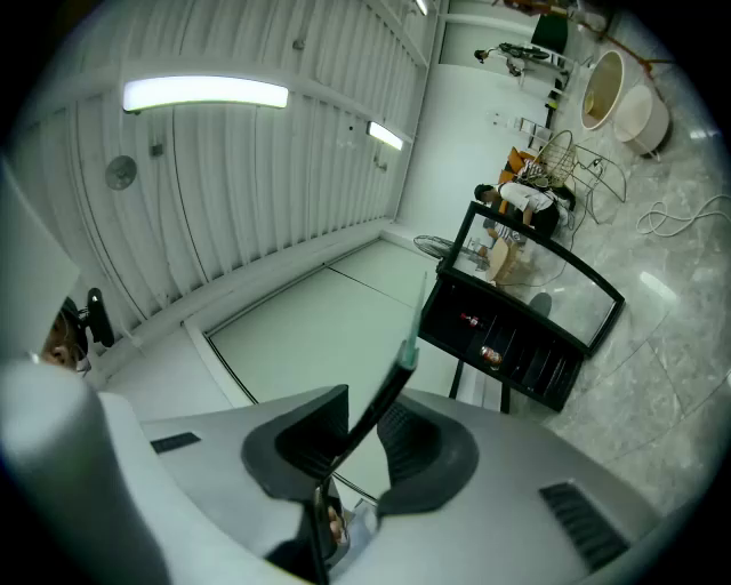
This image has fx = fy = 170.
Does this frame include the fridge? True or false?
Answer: true
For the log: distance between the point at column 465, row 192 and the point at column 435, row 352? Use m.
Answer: 3.1 m
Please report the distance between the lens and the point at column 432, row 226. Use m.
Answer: 3.4 m
